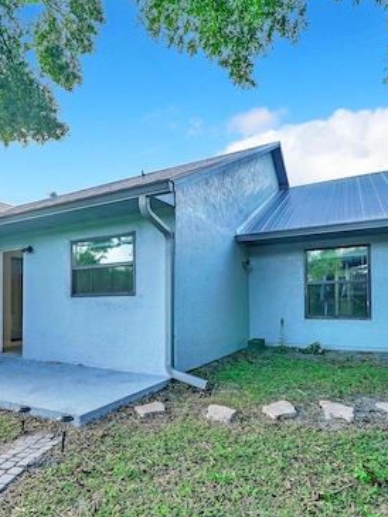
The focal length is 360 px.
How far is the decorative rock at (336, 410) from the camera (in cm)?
386.4
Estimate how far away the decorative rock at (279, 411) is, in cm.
387.1
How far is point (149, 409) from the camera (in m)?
4.00
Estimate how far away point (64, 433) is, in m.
3.38
